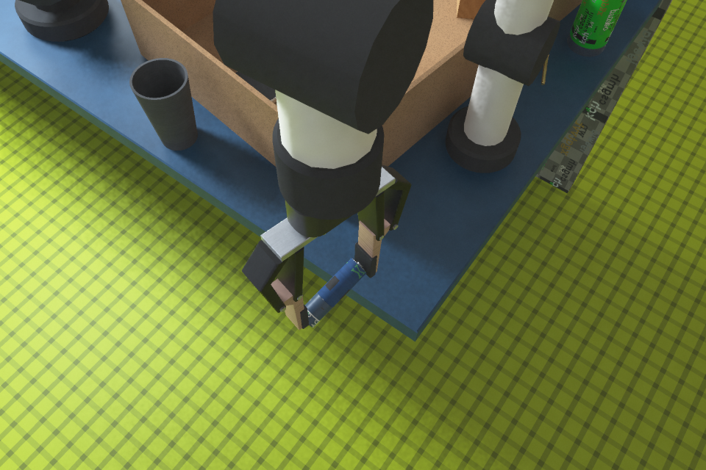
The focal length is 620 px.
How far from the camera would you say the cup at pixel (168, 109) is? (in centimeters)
74.0 cm
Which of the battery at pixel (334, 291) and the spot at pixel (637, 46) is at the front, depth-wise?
the battery at pixel (334, 291)
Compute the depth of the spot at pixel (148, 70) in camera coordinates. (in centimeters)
75.8 cm
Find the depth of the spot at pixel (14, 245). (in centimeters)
143.2 cm
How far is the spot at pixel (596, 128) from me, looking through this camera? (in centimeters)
132.3 cm
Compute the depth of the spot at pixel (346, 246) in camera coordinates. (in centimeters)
74.5 cm
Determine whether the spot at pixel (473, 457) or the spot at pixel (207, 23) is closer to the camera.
the spot at pixel (207, 23)
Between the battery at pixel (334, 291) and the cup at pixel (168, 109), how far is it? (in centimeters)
36.6 cm
